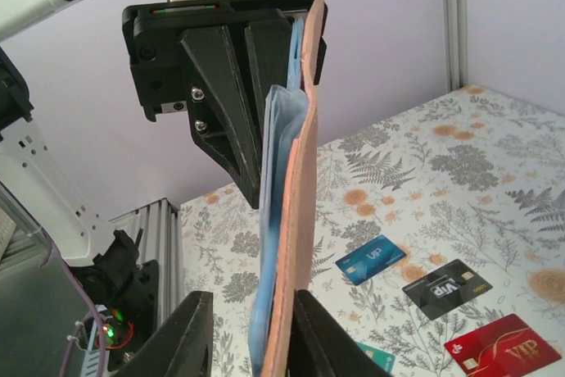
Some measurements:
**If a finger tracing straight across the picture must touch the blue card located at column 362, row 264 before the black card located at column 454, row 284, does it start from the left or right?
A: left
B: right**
A

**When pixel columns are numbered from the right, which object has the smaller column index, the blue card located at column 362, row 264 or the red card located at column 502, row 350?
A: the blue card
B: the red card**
B

